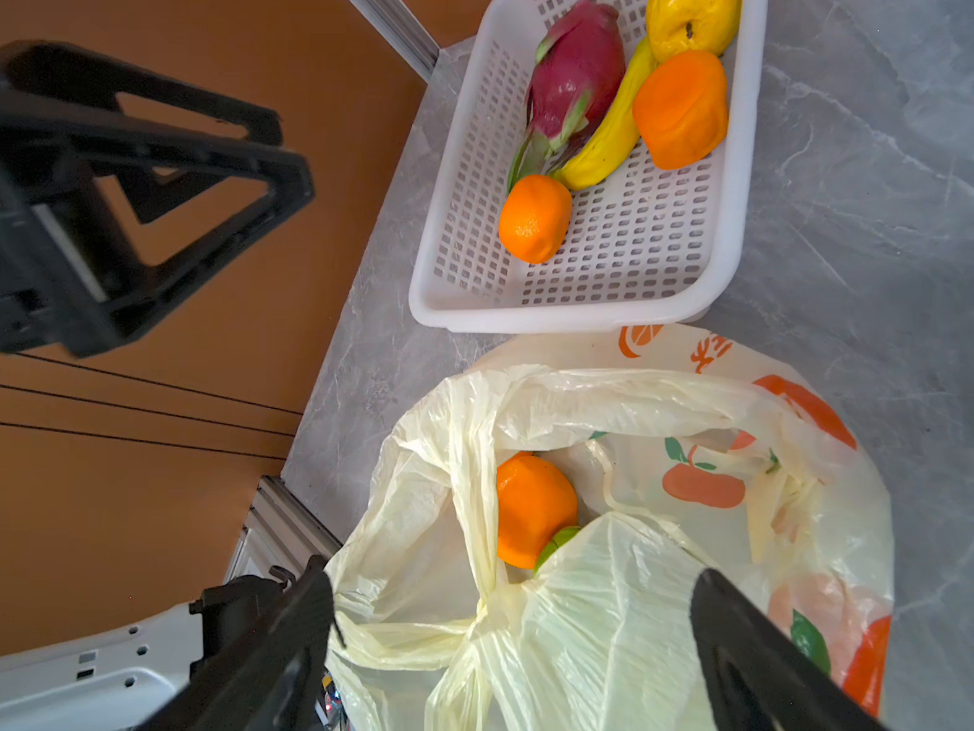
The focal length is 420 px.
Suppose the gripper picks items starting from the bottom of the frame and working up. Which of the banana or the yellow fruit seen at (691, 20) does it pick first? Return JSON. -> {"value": "the banana"}
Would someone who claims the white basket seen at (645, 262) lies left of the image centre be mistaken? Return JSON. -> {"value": "yes"}
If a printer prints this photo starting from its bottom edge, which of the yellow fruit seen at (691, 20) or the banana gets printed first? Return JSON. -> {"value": "the banana"}
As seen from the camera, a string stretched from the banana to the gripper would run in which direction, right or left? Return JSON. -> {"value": "left"}
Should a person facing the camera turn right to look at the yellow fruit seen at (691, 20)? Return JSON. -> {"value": "no"}
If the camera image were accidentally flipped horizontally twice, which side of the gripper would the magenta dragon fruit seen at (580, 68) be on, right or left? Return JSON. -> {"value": "right"}
